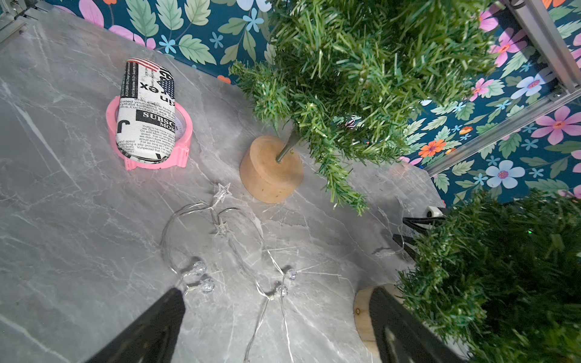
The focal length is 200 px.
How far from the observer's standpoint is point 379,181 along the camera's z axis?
0.602 meters

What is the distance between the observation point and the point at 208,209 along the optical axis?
30.6cm

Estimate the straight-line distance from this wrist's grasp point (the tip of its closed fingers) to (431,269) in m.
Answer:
0.180

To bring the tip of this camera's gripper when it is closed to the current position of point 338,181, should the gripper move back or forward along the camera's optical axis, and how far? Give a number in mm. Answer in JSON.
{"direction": "forward", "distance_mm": 145}

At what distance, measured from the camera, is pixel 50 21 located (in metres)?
0.334

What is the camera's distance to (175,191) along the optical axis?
0.295m

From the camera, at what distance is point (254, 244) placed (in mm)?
314

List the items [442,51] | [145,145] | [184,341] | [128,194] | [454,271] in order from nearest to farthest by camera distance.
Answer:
[184,341] < [442,51] < [454,271] < [145,145] < [128,194]

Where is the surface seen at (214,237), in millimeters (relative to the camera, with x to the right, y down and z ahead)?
(-95, 72, 291)

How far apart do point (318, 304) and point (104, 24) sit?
61.3cm

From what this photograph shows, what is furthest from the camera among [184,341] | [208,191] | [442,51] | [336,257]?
[336,257]

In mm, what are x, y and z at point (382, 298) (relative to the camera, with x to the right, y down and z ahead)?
(46, 49, 91)

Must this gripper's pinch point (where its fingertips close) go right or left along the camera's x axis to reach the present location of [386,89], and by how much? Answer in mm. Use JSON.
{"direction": "right", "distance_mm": 93}

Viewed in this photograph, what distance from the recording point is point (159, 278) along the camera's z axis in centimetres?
23.7

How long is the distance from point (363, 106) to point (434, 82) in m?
0.063

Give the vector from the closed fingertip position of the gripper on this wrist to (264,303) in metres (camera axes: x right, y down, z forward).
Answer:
(-0.023, 0.104, 0.184)

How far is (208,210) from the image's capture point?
0.999 feet

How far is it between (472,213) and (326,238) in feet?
0.730

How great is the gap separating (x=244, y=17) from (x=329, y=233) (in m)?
0.435

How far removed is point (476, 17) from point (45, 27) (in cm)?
56.9

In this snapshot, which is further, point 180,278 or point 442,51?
point 180,278

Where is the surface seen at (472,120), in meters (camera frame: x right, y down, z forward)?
(0.622, -0.190, 0.657)

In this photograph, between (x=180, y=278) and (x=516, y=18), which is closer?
(x=180, y=278)

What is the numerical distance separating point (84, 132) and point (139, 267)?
19.2 cm

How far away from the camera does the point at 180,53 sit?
44.3cm

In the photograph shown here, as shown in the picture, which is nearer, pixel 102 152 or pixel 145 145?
pixel 145 145

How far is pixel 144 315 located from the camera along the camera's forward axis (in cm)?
7.2
